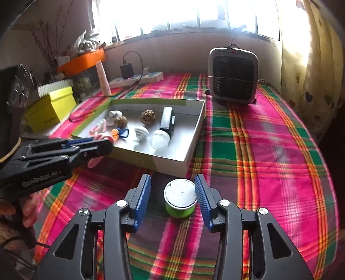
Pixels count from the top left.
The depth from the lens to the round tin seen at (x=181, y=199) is 115 millimetres.
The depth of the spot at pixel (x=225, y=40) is 413 millimetres.
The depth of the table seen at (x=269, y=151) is 173 millimetres.
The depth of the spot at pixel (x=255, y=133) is 205 millimetres.
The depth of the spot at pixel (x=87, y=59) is 426 millimetres.
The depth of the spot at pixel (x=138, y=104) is 290 millimetres.
